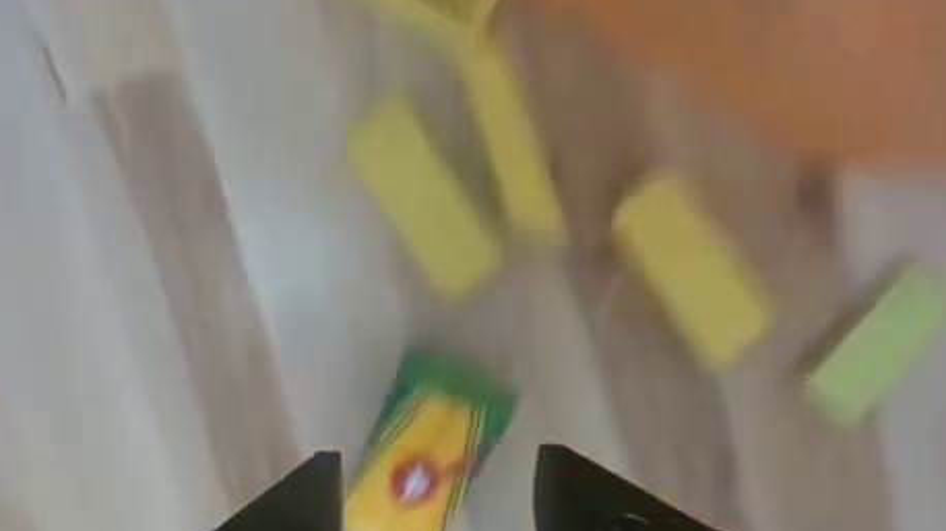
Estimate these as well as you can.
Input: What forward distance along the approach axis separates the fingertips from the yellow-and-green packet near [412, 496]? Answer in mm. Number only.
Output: 72
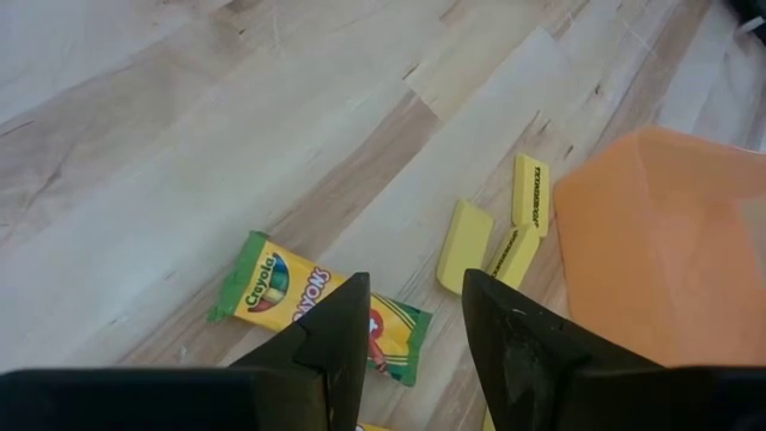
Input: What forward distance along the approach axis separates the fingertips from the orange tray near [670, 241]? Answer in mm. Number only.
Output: 189
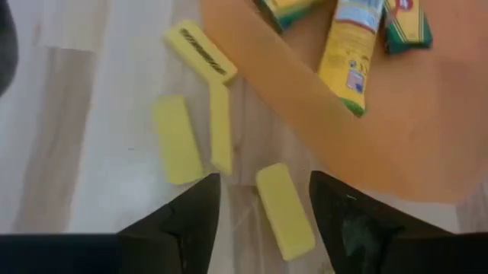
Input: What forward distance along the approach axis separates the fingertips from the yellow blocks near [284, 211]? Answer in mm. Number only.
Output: 31
